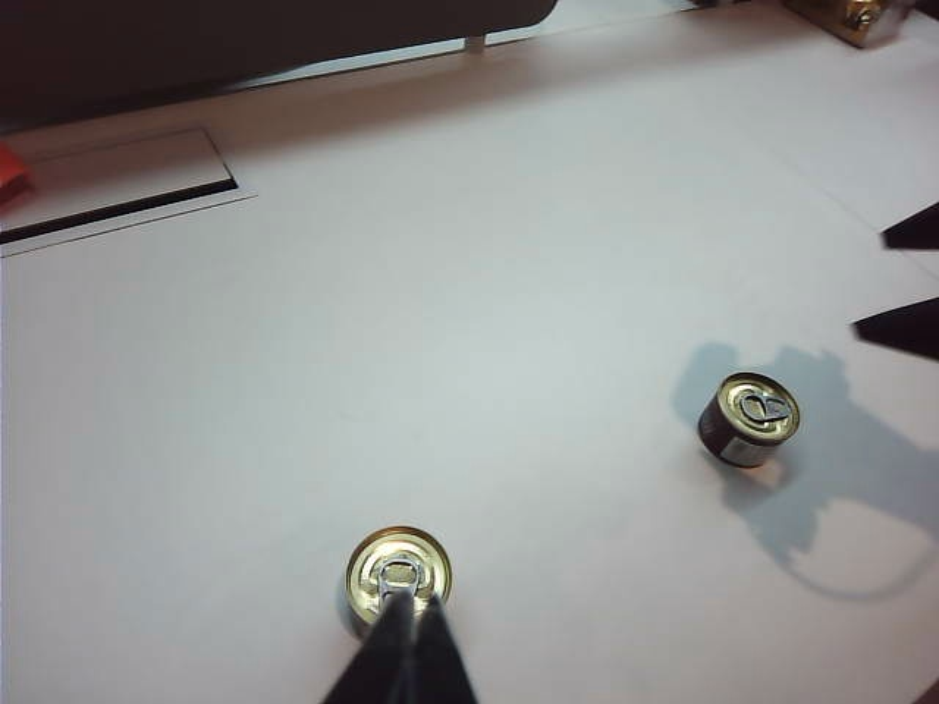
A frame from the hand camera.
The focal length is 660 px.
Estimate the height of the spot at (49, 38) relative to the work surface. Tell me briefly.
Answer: Its height is 3.4 inches.
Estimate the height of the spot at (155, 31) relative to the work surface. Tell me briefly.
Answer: It's 3.1 inches up.
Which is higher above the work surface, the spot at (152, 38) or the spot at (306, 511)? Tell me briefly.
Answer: It's the spot at (152, 38).
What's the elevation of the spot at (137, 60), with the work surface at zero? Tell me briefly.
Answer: It's 2.2 inches up.
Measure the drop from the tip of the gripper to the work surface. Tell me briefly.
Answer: I'd estimate 11.1 inches.
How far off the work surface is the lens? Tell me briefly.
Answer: The camera is at 14.9 inches.
